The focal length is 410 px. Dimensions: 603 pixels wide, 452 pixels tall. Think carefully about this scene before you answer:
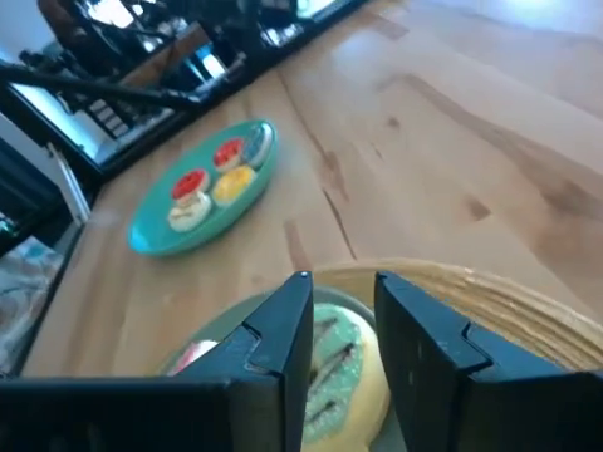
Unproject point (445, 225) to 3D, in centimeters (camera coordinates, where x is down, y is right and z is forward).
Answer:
(0.0, 9.0, 25.3)

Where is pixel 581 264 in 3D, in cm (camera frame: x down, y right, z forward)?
(1.8, 13.4, 19.2)

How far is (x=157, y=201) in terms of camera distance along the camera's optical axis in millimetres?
478

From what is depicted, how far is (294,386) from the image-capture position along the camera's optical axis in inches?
2.71

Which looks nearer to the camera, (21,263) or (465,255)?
(465,255)

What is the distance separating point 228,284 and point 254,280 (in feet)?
0.094

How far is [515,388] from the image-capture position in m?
0.048

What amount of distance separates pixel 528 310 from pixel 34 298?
0.576 meters

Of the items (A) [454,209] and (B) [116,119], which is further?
(B) [116,119]

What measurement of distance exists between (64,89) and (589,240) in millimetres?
720

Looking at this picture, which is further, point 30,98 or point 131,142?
point 131,142

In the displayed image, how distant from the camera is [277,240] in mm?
339

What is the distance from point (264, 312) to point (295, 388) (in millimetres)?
16

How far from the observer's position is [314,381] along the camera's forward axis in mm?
189

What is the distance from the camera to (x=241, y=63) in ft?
2.237

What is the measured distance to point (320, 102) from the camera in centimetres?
47.7

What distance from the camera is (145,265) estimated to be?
1.431ft
